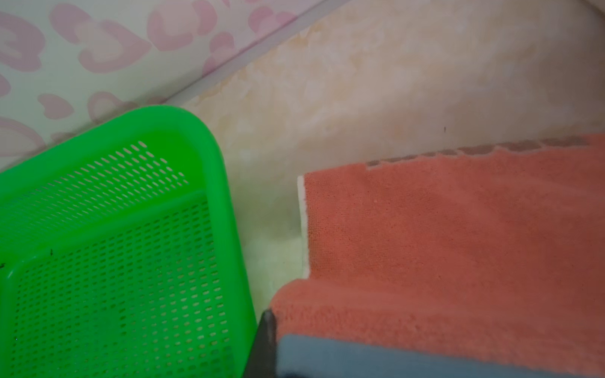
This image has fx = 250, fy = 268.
### Distance of the spot at x=285, y=95 from the lens in inches?
approximately 10 inches

### Camera distance of the spot at x=332, y=362 in inches?
approximately 3 inches

### What's the range from the camera to the spot at x=236, y=129 in inches?
approximately 11 inches

### distance from camera to the spot at x=68, y=210 in inches?
approximately 9 inches

### Measure the spot at x=111, y=215 to the spot at x=403, y=27, straight line. Measure in inches.
approximately 14 inches

### What's the depth to the spot at x=403, y=27 in inches?
approximately 10 inches

### Measure the spot at x=68, y=210 to the spot at x=14, y=81, straight line. Measure in inches.
approximately 5 inches

### Depth to the spot at x=14, y=81, please. Measure in inches.
approximately 9 inches

